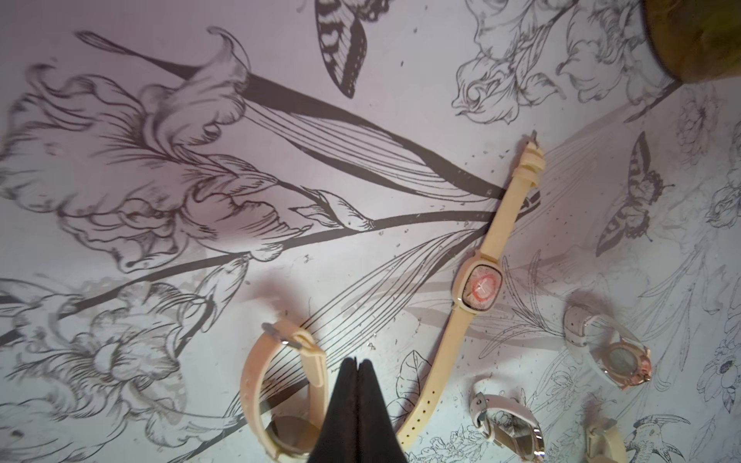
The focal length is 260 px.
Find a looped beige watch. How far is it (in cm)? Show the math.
Position in the image: (621, 360)
Opposite edges: (564, 321), (651, 375)
Apparent size = √((651 − 564)² + (375 − 321)²) = 102 px
Actual size ≈ 7.5 cm
Distance from the camera = focal length × actual size ÷ apparent size = 260 × 7.5 ÷ 102 = 19.1 cm
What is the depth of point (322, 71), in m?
0.127
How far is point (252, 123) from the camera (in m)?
0.122
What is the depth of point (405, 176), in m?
0.148
